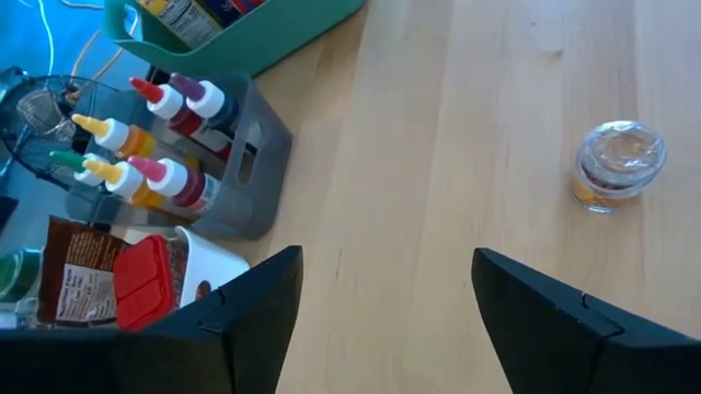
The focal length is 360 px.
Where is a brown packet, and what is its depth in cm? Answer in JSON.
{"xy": [81, 251], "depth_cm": 27.3}
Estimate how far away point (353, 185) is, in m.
0.319
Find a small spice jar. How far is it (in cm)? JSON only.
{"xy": [621, 157], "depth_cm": 19.4}
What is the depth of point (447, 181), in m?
0.287
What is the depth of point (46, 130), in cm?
140.6
